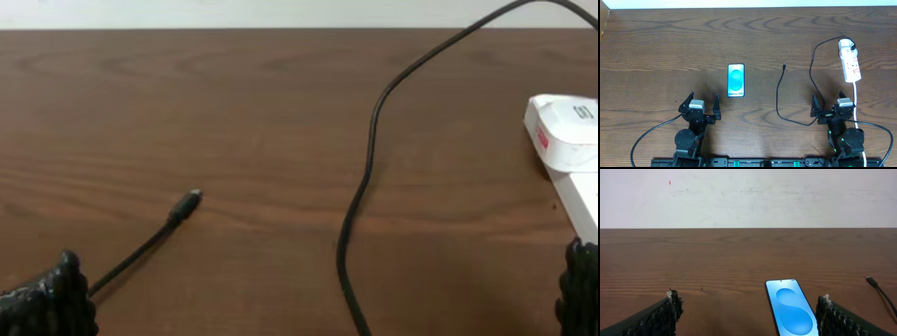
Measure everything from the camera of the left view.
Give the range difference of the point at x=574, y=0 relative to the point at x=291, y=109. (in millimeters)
About 87 mm

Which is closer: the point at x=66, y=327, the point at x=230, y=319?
The point at x=66, y=327

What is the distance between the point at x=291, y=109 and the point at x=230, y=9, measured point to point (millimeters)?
About 225 mm

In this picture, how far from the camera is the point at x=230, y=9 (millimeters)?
About 599 mm

